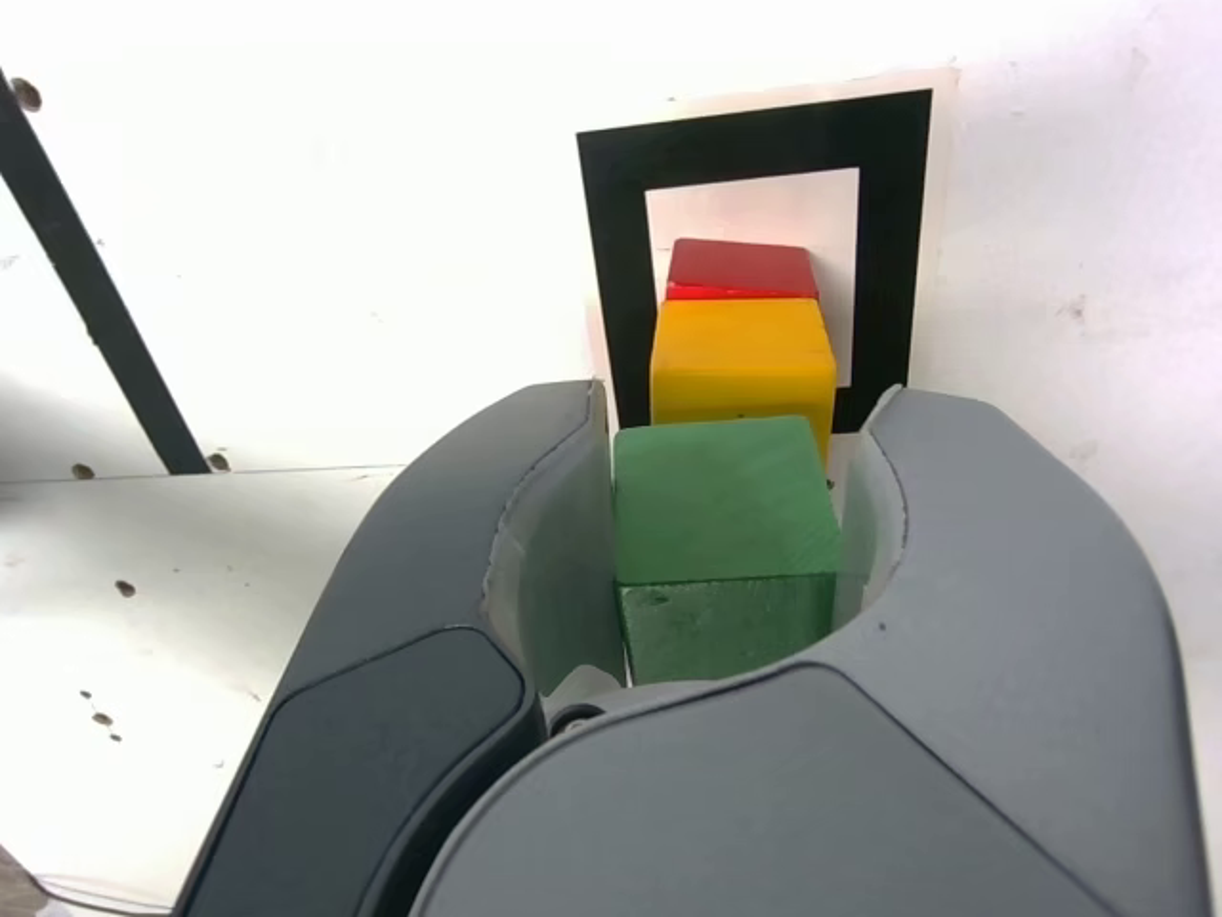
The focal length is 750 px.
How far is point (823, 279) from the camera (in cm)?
23.0
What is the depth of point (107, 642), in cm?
37.3
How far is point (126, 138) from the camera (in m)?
0.231
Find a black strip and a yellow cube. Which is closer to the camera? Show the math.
Black strip: at (107, 306), depth ≈ 26.5 cm
Yellow cube: at (732, 358), depth ≈ 17.5 cm
Depths: 17.5 < 26.5
Closer to the camera: yellow cube
